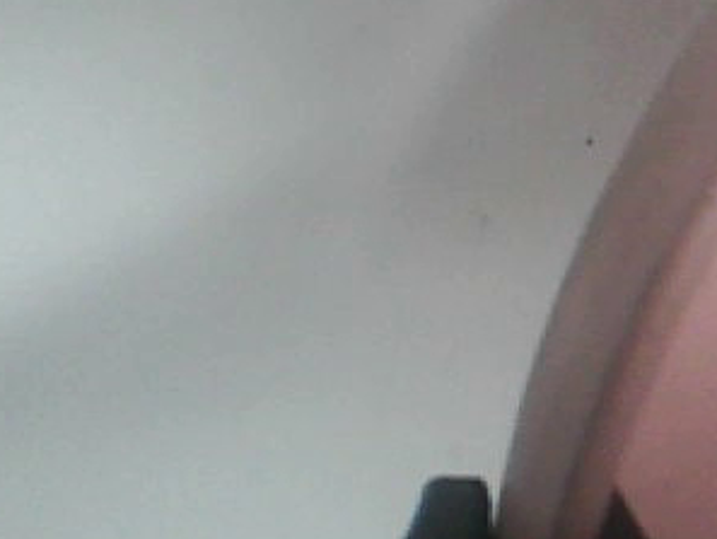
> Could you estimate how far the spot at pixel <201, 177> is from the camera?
The camera is 19.6 cm from the spot at pixel <201, 177>.
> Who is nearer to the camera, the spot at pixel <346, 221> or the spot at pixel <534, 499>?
The spot at pixel <534, 499> is in front.
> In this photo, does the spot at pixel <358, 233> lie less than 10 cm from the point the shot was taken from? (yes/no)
no
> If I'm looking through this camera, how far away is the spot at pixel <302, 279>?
20.7 cm, roughly.
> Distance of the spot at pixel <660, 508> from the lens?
Close to 11.1 cm.
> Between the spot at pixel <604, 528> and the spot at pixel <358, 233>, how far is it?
10.9 cm or so.
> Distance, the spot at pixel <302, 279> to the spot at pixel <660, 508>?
It's about 10.5 cm.
